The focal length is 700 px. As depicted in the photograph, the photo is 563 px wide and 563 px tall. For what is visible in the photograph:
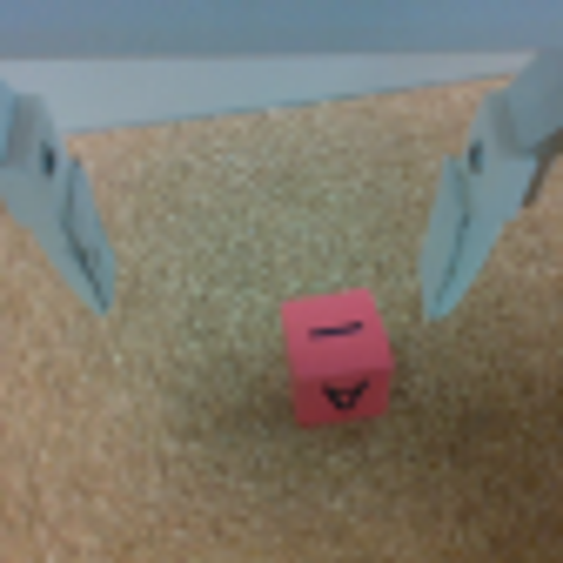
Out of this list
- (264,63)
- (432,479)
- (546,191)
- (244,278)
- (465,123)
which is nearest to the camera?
(432,479)

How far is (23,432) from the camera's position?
26.6cm

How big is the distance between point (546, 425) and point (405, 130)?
6.83 inches

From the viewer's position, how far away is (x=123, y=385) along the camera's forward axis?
10.93 inches

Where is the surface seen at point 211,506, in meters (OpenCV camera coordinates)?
(-0.027, 0.078, 0.247)

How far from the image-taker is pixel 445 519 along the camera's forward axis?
24.2 centimetres

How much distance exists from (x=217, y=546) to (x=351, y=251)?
0.141 meters

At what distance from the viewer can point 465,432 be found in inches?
10.30

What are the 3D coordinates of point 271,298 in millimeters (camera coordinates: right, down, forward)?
(-7, 7, 303)

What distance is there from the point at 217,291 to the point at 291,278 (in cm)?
3.3

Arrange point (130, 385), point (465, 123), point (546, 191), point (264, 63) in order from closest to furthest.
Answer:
1. point (130, 385)
2. point (546, 191)
3. point (465, 123)
4. point (264, 63)

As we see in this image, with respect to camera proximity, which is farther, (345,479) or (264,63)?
(264,63)

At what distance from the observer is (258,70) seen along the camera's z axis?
1.318 ft

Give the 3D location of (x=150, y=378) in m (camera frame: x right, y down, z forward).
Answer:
(-0.054, 0.038, 0.279)

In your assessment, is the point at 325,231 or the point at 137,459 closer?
the point at 137,459

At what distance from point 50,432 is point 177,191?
0.437 feet

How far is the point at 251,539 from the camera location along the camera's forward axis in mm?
239

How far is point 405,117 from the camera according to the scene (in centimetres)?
37.6

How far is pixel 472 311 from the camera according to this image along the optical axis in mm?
296

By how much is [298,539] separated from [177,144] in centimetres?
21.3

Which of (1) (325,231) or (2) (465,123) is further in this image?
(2) (465,123)

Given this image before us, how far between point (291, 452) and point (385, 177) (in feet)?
0.500

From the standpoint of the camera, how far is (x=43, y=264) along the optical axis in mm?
317
